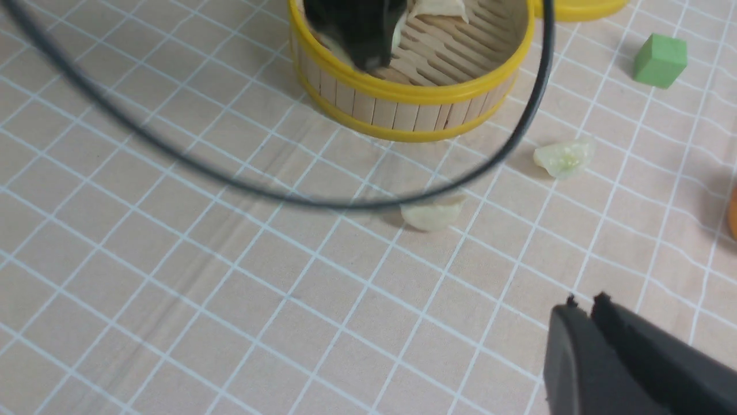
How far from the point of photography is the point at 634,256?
438 mm

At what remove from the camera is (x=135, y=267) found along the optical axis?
1.326 ft

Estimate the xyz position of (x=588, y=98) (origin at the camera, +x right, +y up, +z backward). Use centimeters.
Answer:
(20.6, 11.8, -51.8)

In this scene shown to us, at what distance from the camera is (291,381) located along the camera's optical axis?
373mm

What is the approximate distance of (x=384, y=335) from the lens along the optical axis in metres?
0.39

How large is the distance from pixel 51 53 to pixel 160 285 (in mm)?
264

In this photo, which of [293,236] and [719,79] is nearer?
[293,236]

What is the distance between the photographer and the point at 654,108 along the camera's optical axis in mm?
519

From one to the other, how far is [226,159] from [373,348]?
20.5 cm

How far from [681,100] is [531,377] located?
334 mm

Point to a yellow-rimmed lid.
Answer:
(581, 6)

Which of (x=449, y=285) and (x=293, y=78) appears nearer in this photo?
(x=449, y=285)

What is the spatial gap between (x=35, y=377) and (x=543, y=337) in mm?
366

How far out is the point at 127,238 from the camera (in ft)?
1.36

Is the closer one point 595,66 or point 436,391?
point 436,391

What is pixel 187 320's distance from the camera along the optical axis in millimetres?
388

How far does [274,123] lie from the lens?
47.2 centimetres

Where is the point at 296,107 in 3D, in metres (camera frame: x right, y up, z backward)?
(-0.077, 0.101, -0.482)
